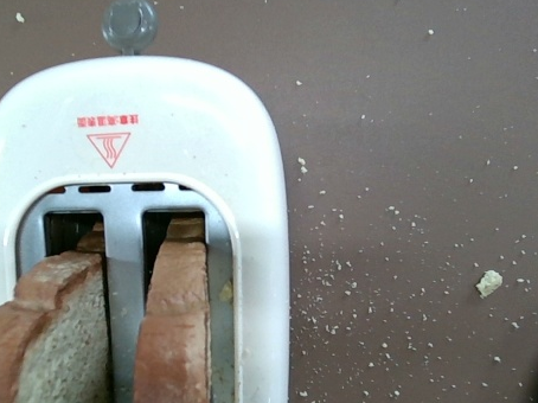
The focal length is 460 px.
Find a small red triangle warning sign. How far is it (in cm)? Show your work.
Position in the image: (108, 144)
Endpoints: (108, 133), (108, 165)
Span in pixels = 165 − 133 = 32 px
True span ≈ 1.2 cm
Distance = focal length × true span ÷ span in pixels = 460 × 1.2 ÷ 32 = 17.2 cm
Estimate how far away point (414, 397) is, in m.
0.338
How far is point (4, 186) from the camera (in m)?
0.183
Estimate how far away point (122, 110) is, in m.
0.174
